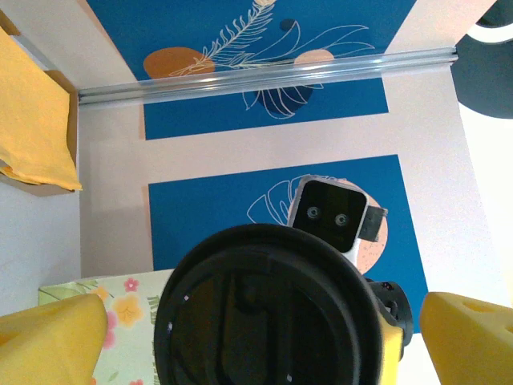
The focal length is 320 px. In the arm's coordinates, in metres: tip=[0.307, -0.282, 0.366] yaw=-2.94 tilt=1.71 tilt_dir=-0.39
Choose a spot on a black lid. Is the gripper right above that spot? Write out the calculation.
Black lid: at (264, 305)
Spot straight below the gripper: (262, 309)
Gap right in the picture ≈ -0.003 m
Gap up in the picture ≈ 0.007 m
Picture right, in the arm's axes = (cos(yaw), sin(yaw)) = (cos(-2.94), sin(-2.94)) = (-0.980, -0.200)
Picture up, in the arm's axes = (-sin(yaw), cos(yaw)) = (0.200, -0.980)
Move = gap right × picture right + gap up × picture up = -0.003 × (-0.980, -0.200) + 0.007 × (0.200, -0.980) = (0.004, -0.006) m
Target = tip + move = (0.307, -0.282) + (0.004, -0.006) = (0.311, -0.288) m
Distance to move = √(0.004² + (-0.006)²) = 0.007 m
Lined up (within 0.02 m)? 0.007 < 0.02, so yes
